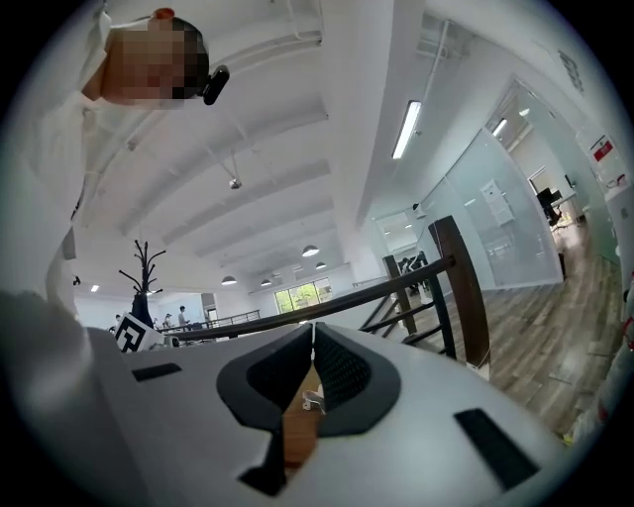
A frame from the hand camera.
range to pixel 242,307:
589 centimeters.
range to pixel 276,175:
310 centimeters.
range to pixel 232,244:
459 centimeters.
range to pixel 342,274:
627 centimeters.
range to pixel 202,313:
496 centimeters.
